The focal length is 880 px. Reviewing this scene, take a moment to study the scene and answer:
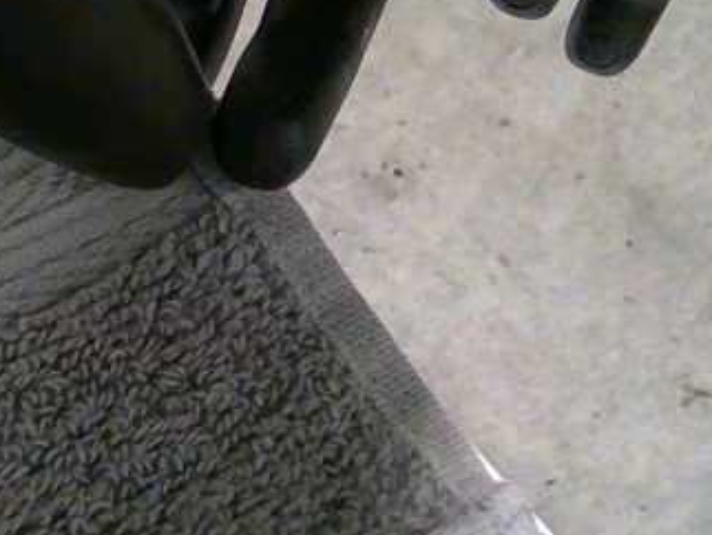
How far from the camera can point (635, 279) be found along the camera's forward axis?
0.48 m

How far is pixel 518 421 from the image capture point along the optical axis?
19.67 inches

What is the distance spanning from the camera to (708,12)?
475 mm

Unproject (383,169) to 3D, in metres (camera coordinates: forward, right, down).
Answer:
(0.531, 0.015, -0.059)

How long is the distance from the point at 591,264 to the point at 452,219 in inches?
3.18

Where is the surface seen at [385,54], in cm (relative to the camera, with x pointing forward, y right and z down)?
(53.2, 1.7, -12.9)

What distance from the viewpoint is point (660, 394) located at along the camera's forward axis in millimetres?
477

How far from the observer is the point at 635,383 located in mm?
481

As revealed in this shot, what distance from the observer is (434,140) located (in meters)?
0.52

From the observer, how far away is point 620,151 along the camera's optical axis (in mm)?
487

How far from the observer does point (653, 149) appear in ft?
1.58

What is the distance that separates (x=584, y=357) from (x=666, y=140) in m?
0.12

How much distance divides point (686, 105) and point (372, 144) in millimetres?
173

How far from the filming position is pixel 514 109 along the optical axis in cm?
50.6

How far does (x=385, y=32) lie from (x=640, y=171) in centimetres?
16.9

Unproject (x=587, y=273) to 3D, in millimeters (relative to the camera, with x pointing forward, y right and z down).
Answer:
(491, 124, 3)
